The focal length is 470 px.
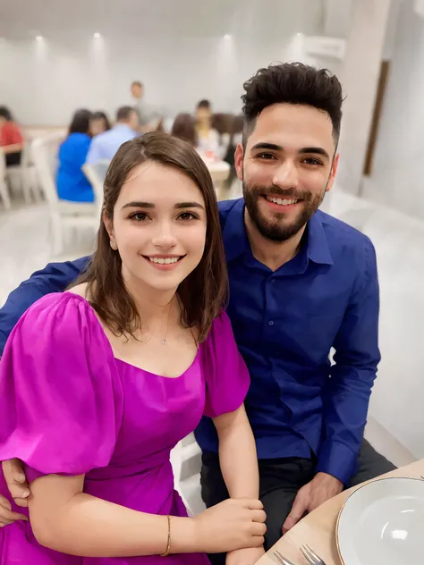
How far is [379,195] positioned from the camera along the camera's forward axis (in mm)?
2123

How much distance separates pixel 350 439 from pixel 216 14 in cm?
200

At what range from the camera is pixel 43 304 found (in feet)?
2.63

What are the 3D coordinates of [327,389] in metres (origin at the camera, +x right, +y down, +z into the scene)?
(0.34, 0.31, 1.36)

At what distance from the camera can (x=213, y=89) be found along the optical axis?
2357 millimetres

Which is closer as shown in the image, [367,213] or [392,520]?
[392,520]

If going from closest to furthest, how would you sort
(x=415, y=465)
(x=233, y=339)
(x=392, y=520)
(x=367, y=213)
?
(x=392, y=520)
(x=415, y=465)
(x=233, y=339)
(x=367, y=213)

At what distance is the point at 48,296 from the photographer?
32.7 inches

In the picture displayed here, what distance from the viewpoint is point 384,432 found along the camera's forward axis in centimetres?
211

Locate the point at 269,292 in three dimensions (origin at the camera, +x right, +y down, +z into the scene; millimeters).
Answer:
(149, 27, 1202)

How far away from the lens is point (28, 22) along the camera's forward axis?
6.86 ft

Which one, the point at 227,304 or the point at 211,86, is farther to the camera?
the point at 211,86

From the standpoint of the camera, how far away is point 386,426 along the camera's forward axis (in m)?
2.10

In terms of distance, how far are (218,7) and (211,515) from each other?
221 cm

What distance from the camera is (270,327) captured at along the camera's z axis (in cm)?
122

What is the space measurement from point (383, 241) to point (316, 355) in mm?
1067

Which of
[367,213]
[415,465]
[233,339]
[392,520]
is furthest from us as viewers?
[367,213]

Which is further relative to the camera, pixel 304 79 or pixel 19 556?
pixel 304 79

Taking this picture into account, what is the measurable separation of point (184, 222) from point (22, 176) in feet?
5.91

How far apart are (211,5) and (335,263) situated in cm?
163

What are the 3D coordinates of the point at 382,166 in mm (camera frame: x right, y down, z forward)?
(770, -524, 2109)

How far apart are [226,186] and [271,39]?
2.53ft

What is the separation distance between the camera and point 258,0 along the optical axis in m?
2.26
